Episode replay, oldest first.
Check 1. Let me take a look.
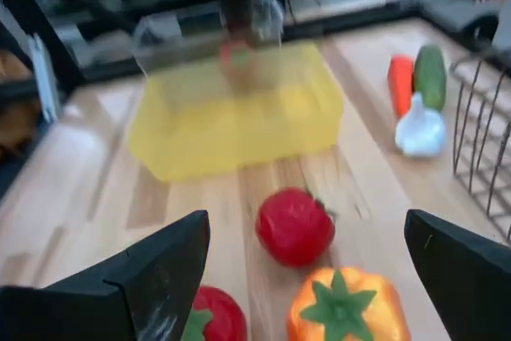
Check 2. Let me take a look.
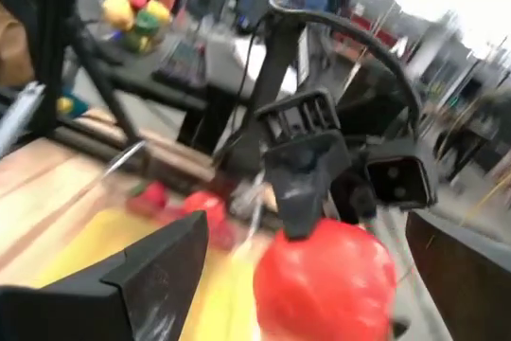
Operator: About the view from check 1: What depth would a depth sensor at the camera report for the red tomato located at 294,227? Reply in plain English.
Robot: About 243 mm from the camera.
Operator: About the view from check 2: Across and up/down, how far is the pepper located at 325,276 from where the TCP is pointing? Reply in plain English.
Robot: 11 mm to the right and 39 mm down should do it.
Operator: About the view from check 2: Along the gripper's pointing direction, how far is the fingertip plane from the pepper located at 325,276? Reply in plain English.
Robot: Looks like 20 mm.
